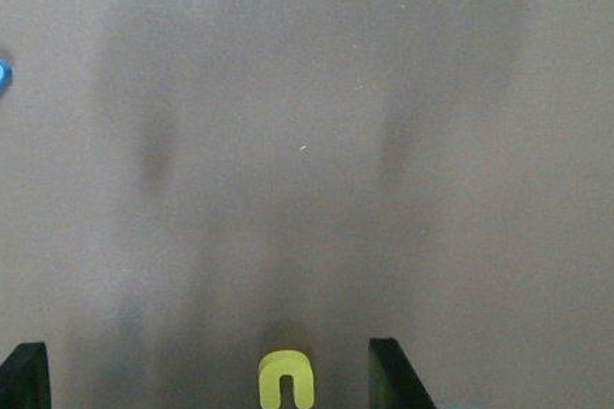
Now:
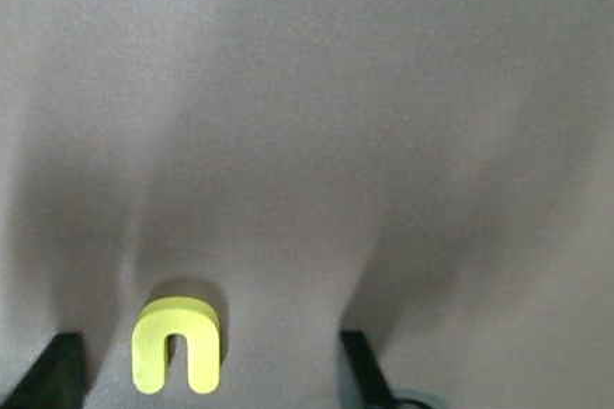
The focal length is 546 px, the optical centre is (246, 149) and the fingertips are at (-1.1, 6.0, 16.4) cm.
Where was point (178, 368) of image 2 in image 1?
[288, 396]
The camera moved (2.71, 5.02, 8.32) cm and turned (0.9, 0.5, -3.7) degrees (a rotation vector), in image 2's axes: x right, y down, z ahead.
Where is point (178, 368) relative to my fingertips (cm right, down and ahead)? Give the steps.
Same point in image 1: (288, 396)
Lens distortion: small
With the camera's turn undone = (288, 396) rotated by (-0.9, -0.5, 3.7) degrees = (267, 408)
Shift in x = 267 - 178 = 89 px
Pixels from centre = 267 - 246 = 21 px
Depth = (focal length * move right - pixels from centre * move ahead) / shift = (546 * 2.71 - 21 * 8.32) / 89 = (1479.66 - 174.72) / 89 = 1304.94 / 89 = 14.7 cm
Right of the camera = (x - centre x) * depth / focal length = (178 - 246) * 14.7 / 546 = -1.8 cm
Down from the camera = (y - centre y) * depth / focal length = (368 - 149) * 14.7 / 546 = 5.9 cm
Offset = (right, down, depth) - fingertips = (-1.8, 5.9, 14.7) - (-1.1, 6.0, 16.4) = (-0.7, -0.1, -1.7) cm
If I closed now, would that point be between the fingertips? yes
